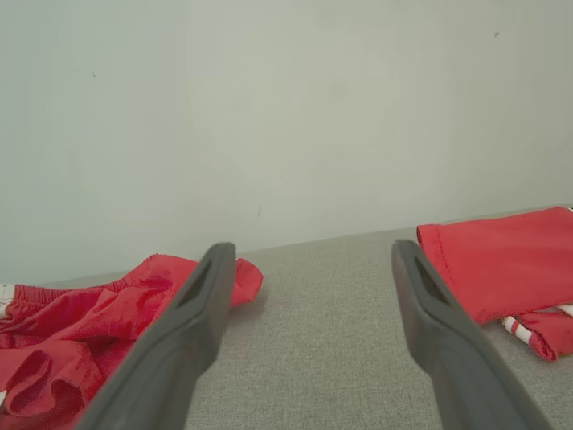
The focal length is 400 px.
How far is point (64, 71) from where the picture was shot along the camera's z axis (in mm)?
616

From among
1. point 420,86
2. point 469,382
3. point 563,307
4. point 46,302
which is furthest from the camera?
point 420,86

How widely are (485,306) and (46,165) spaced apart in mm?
672

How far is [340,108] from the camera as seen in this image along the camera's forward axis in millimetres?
580

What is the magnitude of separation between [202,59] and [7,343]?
1.406 ft

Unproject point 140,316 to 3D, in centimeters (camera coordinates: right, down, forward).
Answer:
(-11.0, 7.7, 30.7)

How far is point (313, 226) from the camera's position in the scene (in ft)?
2.11

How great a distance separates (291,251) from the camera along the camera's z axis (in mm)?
471

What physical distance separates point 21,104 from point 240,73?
34.1 centimetres

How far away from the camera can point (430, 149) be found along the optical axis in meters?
0.58

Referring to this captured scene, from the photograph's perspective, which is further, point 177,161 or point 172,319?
point 177,161

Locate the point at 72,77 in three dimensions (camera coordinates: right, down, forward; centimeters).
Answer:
(-30.9, -19.9, 61.6)

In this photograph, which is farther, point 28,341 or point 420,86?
point 420,86

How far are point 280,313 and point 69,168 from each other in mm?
491

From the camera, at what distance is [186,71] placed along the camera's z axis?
1.943ft

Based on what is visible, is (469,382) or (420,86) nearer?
(469,382)

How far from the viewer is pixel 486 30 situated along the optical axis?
521 millimetres

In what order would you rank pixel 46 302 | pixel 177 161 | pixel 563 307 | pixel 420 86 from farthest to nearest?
pixel 177 161
pixel 420 86
pixel 46 302
pixel 563 307

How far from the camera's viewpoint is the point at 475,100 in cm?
55.0

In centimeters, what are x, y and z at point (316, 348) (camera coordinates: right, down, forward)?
(2.3, 9.9, 28.8)

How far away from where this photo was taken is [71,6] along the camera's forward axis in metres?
0.59

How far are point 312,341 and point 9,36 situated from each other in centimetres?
62.8

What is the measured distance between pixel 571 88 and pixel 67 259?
0.84 metres
